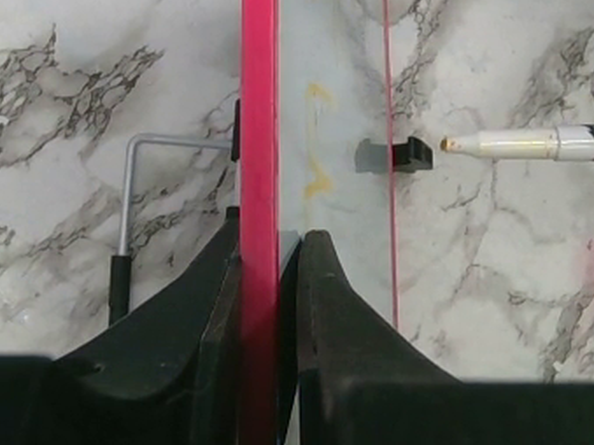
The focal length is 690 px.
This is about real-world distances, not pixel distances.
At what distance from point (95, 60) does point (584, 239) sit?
32.9 centimetres

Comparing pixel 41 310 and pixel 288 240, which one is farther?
pixel 41 310

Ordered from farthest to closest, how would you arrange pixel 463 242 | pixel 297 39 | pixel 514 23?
pixel 514 23 > pixel 463 242 > pixel 297 39

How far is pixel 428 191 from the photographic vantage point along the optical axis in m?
0.421

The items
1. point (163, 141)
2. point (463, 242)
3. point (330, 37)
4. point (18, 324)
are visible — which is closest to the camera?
point (330, 37)

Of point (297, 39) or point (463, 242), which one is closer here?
point (297, 39)

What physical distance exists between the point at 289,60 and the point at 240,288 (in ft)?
0.160

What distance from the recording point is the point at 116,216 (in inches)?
14.09

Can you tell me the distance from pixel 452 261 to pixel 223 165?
15.3 cm

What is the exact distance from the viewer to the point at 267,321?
0.113m

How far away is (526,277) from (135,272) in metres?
0.243

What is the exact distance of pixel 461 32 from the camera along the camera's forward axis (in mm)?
439

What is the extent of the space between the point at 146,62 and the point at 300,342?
310mm

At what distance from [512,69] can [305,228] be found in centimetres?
35.2

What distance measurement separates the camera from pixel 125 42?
1.202 feet

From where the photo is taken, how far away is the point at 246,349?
11.2 centimetres

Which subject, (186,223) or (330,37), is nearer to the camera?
(330,37)

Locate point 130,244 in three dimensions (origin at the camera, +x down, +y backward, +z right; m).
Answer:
(0.011, -0.359, -0.086)

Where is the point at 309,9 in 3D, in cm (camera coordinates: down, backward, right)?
(-5.0, -15.7, 0.3)

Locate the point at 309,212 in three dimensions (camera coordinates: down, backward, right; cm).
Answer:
(-0.2, -15.0, 0.3)

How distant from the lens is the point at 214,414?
0.089 metres

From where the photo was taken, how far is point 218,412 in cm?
9.3

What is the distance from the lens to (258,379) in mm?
111
